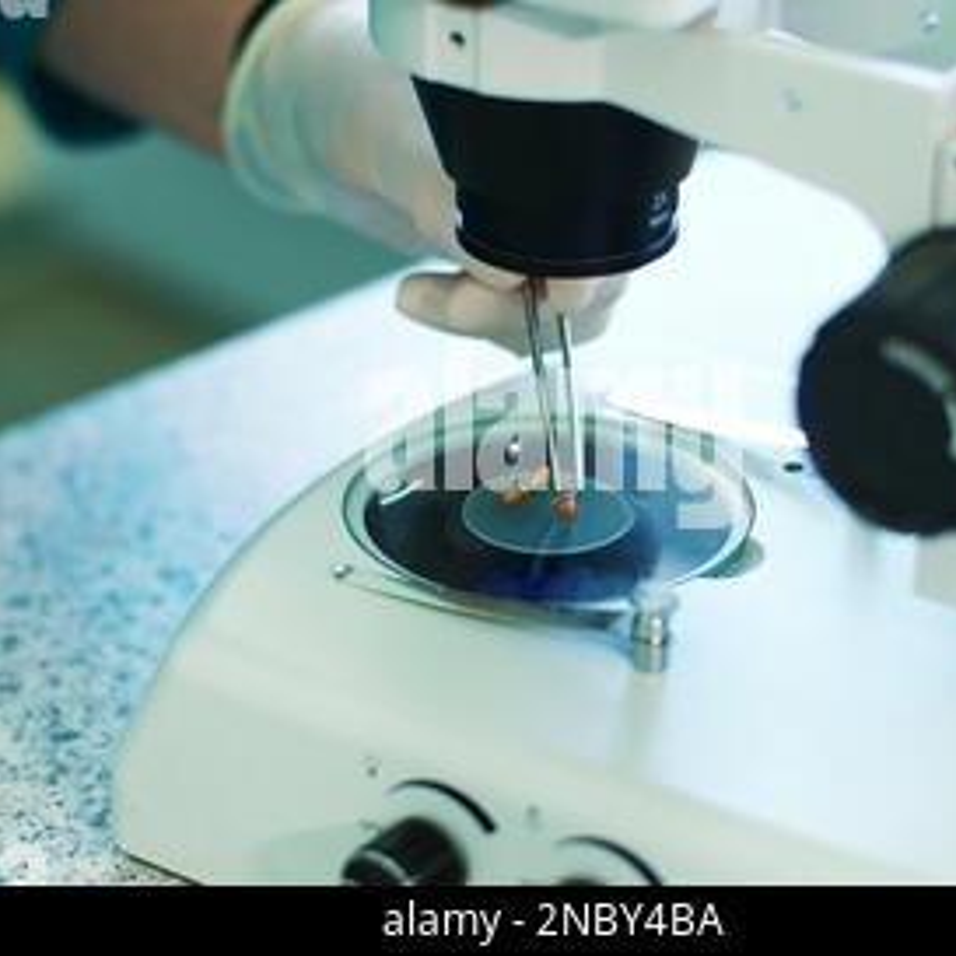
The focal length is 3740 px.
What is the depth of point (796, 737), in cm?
74.8
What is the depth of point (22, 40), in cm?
111.3
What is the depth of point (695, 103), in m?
0.718
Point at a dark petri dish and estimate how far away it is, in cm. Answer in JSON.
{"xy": [565, 569], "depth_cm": 80.0}
